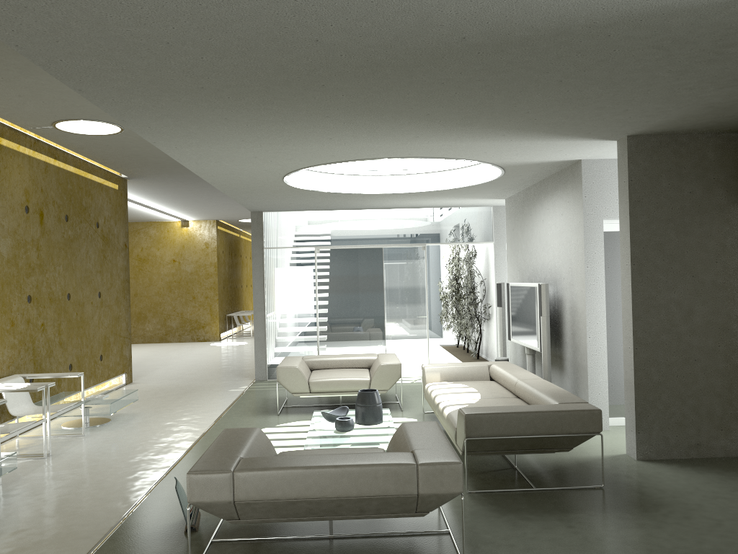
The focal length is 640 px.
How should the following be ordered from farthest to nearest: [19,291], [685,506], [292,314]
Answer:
[292,314], [19,291], [685,506]

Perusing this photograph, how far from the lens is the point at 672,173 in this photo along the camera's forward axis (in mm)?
5333

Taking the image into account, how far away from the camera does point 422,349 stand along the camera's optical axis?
33.7 ft

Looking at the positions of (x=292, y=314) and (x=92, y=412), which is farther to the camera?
(x=292, y=314)

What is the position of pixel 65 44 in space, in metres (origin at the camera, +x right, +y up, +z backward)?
(-1.42, 1.09, -2.99)

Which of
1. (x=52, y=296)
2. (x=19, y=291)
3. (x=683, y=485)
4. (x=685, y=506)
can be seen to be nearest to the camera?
(x=685, y=506)

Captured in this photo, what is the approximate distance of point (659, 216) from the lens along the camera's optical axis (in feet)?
17.5

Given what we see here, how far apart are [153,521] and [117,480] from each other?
111 centimetres

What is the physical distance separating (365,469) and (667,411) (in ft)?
10.4

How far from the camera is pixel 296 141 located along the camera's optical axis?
17.0 ft

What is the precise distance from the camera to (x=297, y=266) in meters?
10.2

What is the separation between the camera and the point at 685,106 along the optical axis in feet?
14.5

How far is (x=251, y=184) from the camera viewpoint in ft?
24.2

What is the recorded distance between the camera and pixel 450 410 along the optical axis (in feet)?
18.0

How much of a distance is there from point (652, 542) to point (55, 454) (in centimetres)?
514

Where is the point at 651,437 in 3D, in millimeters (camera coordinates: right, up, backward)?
(2348, -1334, -5319)

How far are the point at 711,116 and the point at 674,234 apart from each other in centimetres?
103

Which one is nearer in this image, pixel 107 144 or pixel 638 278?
pixel 638 278

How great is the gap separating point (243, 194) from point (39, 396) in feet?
11.1

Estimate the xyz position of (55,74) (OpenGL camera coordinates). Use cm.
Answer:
(-167, 108, -340)

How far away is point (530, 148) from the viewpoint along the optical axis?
5736 mm

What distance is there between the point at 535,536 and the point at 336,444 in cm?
196

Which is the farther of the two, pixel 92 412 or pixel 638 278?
pixel 92 412
